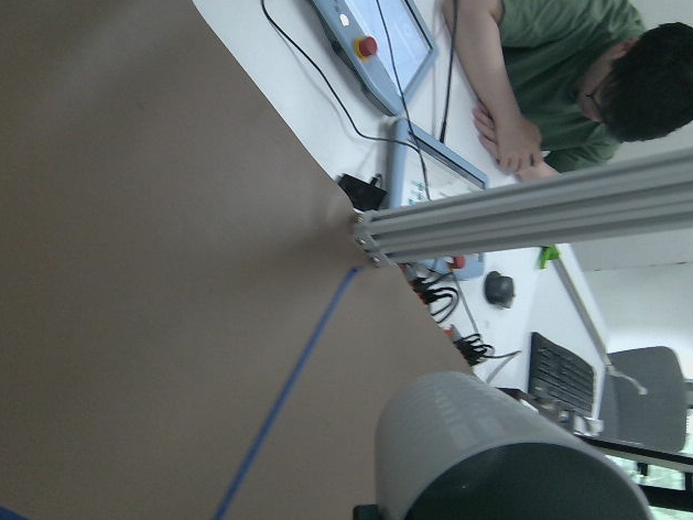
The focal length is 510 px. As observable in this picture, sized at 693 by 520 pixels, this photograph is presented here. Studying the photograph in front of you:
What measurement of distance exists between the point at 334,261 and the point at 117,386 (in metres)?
0.259

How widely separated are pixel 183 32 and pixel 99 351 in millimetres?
278

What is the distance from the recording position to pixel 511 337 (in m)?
1.121

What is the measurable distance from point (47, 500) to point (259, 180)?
0.307 metres

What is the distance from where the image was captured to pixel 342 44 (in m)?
0.734

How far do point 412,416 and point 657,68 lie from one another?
973mm

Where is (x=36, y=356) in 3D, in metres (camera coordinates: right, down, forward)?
(-0.205, 0.064, 0.338)

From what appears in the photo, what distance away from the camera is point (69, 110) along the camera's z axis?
0.370m

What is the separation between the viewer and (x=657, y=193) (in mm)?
384

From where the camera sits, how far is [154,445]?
0.392 m

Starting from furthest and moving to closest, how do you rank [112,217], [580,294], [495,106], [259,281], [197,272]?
[580,294] → [495,106] → [259,281] → [197,272] → [112,217]

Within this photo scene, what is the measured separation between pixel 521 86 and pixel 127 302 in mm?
1074

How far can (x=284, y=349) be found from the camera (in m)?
0.498

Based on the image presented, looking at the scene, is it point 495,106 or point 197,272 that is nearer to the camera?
point 197,272

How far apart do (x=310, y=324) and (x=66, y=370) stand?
0.235 m

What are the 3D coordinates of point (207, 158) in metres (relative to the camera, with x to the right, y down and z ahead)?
(-0.123, -0.090, 0.454)

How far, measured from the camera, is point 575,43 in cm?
105.8

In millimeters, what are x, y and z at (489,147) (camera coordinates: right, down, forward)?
(308, -243, 1103)

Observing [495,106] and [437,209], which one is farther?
[495,106]

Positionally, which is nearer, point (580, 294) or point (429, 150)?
point (429, 150)

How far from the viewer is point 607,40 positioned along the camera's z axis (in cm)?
103.9

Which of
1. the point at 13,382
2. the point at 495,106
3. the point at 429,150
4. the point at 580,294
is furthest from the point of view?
the point at 580,294

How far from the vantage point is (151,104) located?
418 mm
